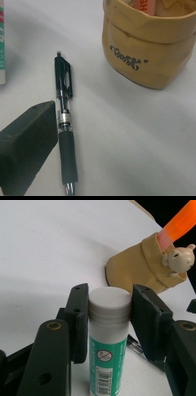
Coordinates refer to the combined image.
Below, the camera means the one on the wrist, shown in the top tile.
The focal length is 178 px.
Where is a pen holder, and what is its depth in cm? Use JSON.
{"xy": [148, 53], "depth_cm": 12.8}
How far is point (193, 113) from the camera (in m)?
0.152
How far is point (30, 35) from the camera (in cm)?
22.3
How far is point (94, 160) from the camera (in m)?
0.137
